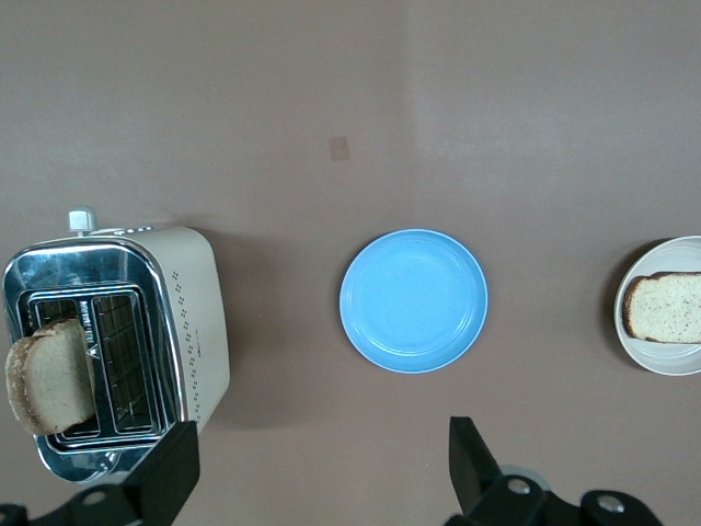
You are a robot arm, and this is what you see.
range to the toaster at [195, 318] = 46 cm
the spot at pixel [38, 194] range from camera = 55 cm
range the toaster at [195, 318] to the spot at pixel [38, 194] = 30 cm
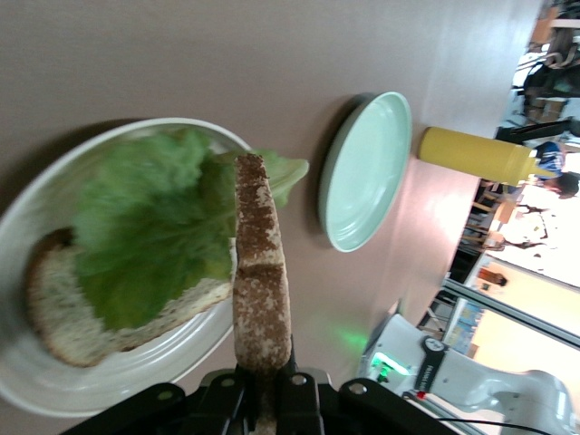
range to the bread slice at [260, 281] = 13 cm
the spot at pixel [408, 141] range from camera = 48 cm
range the bread slice at [260, 281] to the spot at pixel [71, 348] = 15 cm
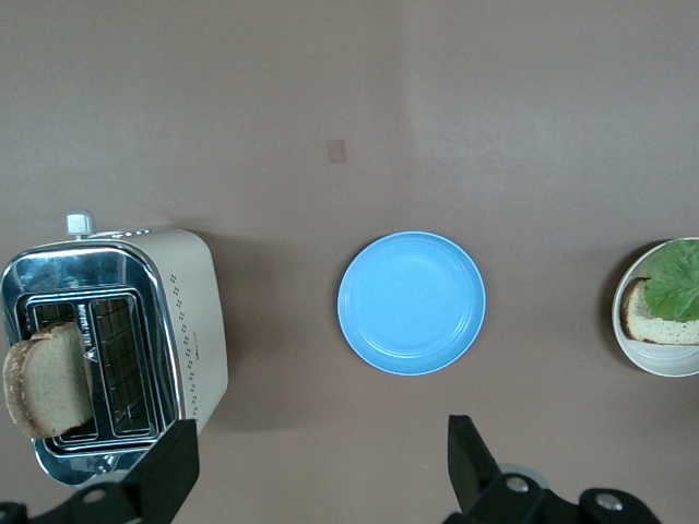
range to the spot at pixel [339, 114] = 55 cm
the blue plate at [411, 304] range from camera = 58 cm
range the spot at pixel [316, 270] to the blue plate at [411, 304] = 14 cm
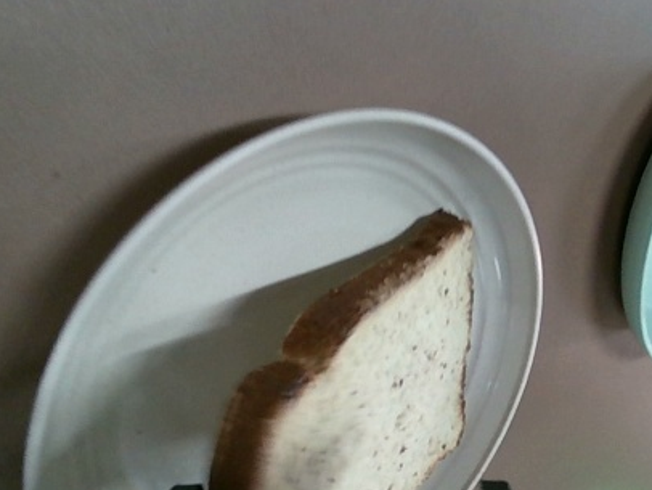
range to the spot at pixel [310, 281] = 21 cm
the slice at [349, 436] range from camera = 18 cm
range the slice at [349, 436] to the spot at pixel [562, 148] = 18 cm
